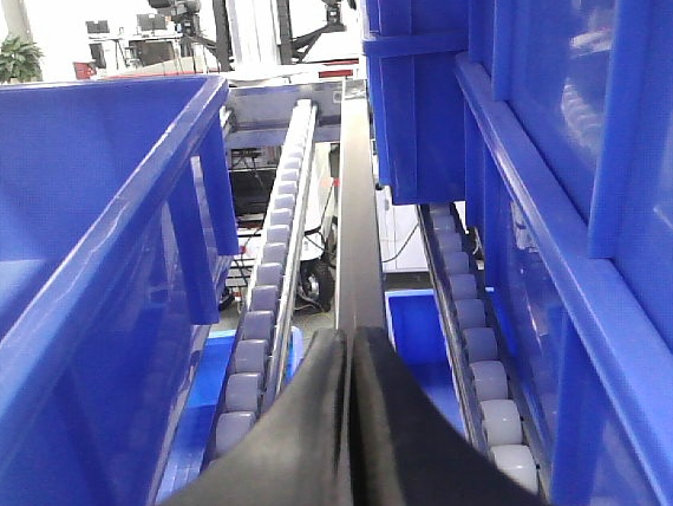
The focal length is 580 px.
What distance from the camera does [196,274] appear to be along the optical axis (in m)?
0.425

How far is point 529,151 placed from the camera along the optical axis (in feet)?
1.054

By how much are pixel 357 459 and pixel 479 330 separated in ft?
1.261

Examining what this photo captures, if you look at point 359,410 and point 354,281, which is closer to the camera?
point 359,410

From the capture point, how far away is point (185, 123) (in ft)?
1.292

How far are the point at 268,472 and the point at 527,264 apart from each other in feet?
1.057

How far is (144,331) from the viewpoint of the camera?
12.99 inches

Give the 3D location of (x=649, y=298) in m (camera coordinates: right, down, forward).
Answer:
(0.104, 0.015, 0.194)

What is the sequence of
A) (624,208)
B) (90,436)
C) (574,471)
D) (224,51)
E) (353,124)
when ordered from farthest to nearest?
(224,51), (353,124), (574,471), (90,436), (624,208)

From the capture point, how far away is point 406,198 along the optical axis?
0.605 meters

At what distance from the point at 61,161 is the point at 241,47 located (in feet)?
5.930

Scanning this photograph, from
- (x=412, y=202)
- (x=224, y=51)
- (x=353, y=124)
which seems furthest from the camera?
(x=224, y=51)

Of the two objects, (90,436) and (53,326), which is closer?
(53,326)

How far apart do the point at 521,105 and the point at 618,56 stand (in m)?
0.177

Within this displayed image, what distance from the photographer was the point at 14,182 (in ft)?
1.752

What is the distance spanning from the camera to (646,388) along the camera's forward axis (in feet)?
0.555

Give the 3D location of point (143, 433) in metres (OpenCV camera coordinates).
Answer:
(-0.105, 0.098, 0.329)

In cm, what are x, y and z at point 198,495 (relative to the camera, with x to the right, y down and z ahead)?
(-1.4, 2.6, 6.4)

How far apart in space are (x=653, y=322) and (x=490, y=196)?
0.243 meters

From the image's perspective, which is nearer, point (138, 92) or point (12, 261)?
point (138, 92)

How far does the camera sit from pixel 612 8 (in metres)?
0.213

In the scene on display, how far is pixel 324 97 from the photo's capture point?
3.213ft

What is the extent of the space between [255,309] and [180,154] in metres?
0.183
